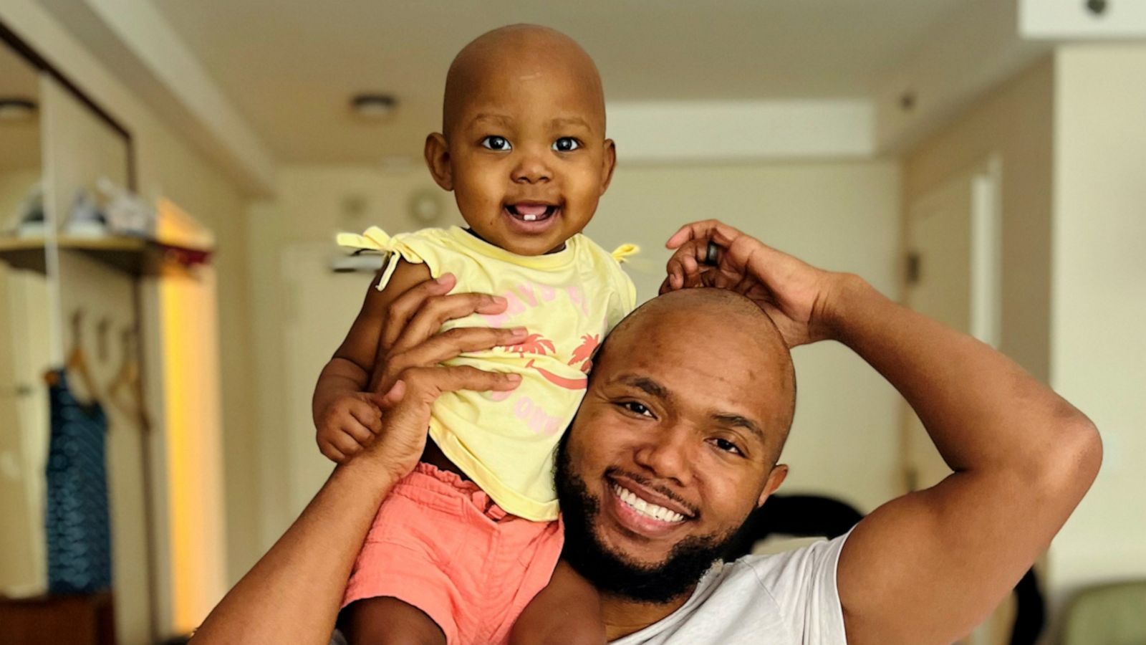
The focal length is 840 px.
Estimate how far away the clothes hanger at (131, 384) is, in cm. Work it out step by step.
Endpoints: (130, 326), (141, 431)
Actual size: about 38.2 cm
Size in pixels = sqrt((141 - 130)^2 + (431 - 326)^2) = 106 px
Depth = focal length * actual size / size in pixels = 840 * 38.2 / 106 = 302.7 cm
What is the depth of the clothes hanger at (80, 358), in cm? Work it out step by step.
Endpoints: (75, 309), (94, 404)
Actual size: about 29.0 cm
Size in pixels = sqrt((94 - 75)^2 + (404 - 309)^2) = 97 px
Depth = focal length * actual size / size in pixels = 840 * 29.0 / 97 = 251.1 cm
